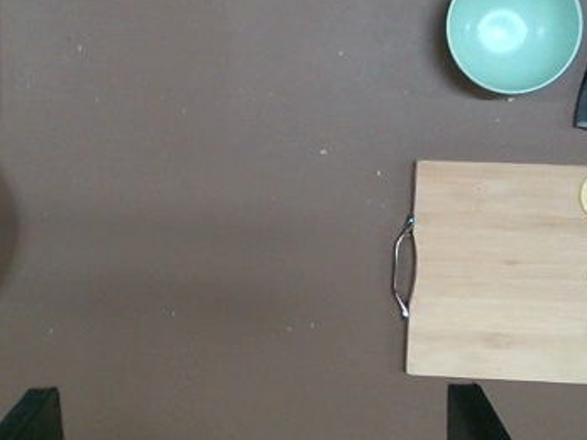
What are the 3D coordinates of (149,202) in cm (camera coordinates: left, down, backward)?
(16.0, -2.1, -73.4)

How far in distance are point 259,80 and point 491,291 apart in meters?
0.340

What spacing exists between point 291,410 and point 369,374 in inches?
3.85

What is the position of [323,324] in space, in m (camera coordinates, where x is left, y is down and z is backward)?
(-0.034, 0.115, -0.745)

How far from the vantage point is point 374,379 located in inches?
29.61

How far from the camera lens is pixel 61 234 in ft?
2.451

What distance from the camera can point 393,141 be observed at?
0.706 m

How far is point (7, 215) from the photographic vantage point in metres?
0.748

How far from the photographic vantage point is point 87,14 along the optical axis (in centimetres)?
70.3

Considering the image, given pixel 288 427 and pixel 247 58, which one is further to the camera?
pixel 288 427

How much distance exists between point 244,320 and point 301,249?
4.11 inches

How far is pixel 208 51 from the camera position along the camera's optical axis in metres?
0.701

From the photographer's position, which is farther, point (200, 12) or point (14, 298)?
point (14, 298)

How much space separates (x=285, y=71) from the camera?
2.298 feet

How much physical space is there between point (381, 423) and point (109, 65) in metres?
0.504

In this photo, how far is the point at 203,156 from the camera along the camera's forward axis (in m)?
0.721

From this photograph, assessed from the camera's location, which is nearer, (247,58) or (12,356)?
(247,58)

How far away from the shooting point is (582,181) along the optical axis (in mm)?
689

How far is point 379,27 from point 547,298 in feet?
1.126

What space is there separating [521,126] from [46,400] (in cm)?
64.1

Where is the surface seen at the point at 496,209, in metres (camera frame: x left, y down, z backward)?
(-0.217, -0.012, -0.699)
